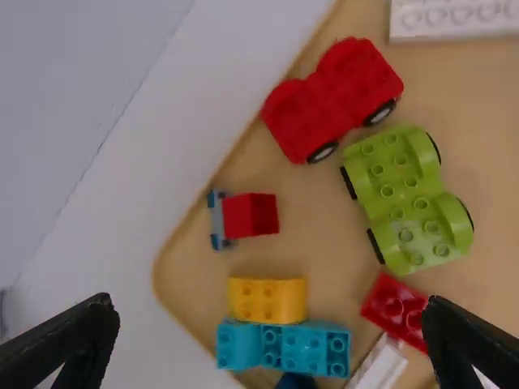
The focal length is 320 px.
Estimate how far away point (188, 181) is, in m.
0.290
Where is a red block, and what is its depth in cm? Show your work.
Location: (395, 311)
Edge pixels: (391, 335), (416, 290)
Span in pixels = √((416 − 391)² + (335 − 290)²) = 51 px
Actual span ≈ 3.5 cm
Depth = focal length × actual span / span in pixels = 320 × 3.5 / 51 = 22.0 cm
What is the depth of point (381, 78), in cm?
21.9
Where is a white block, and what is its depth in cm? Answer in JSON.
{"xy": [454, 18], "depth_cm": 21.9}
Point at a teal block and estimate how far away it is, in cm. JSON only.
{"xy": [284, 349], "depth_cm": 23.4}
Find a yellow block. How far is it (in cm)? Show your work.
Location: (268, 301)
Edge pixels: (227, 300), (305, 301)
Span in pixels = √((305 − 227)² + (301 − 300)²) = 78 px
Actual span ≈ 6.3 cm
Depth = focal length × actual span / span in pixels = 320 × 6.3 / 78 = 25.8 cm
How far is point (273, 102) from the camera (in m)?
0.243
